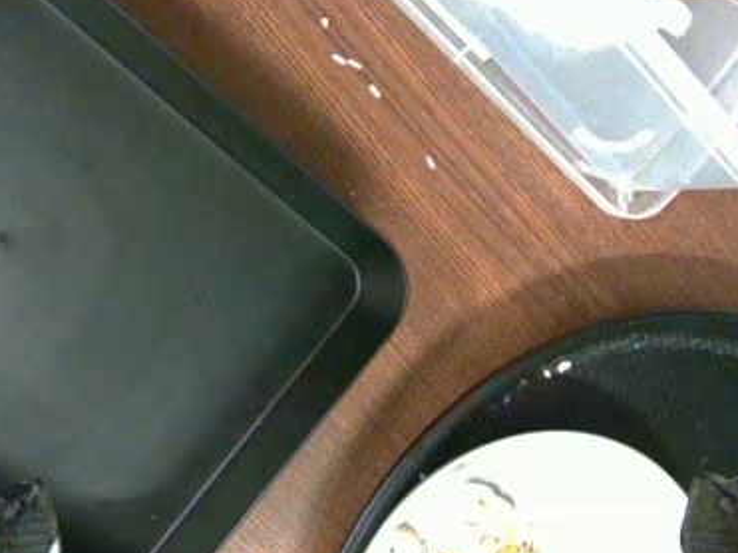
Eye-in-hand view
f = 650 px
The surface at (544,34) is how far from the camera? Around 28.2 cm.
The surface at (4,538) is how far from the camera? Around 8.2 cm.
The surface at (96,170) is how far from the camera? Around 25.5 cm.
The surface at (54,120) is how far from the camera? Around 25.1 cm.
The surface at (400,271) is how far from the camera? Around 24.6 cm.
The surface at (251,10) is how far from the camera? Around 27.0 cm.
